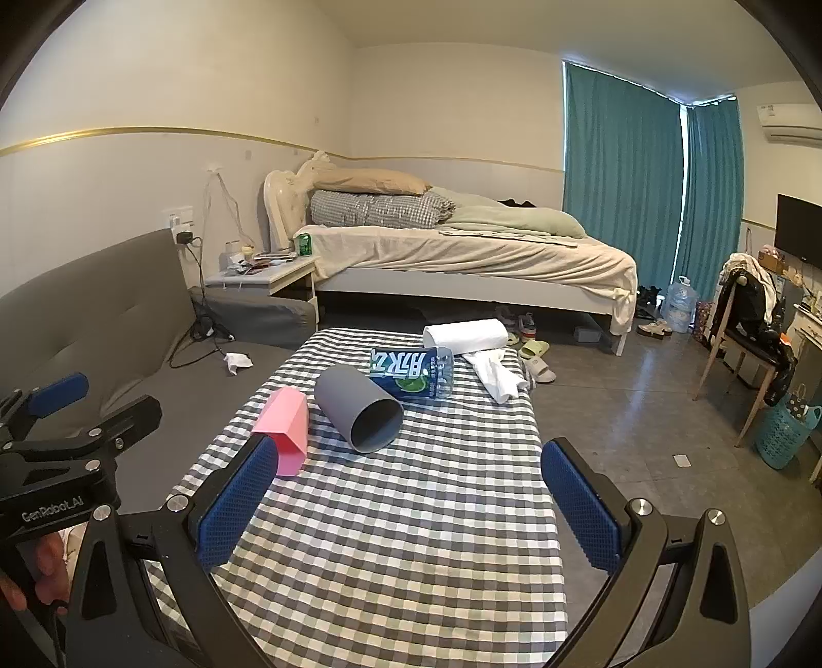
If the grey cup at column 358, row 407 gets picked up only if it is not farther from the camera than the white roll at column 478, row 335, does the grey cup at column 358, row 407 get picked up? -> yes
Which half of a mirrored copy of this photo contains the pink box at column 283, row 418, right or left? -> right
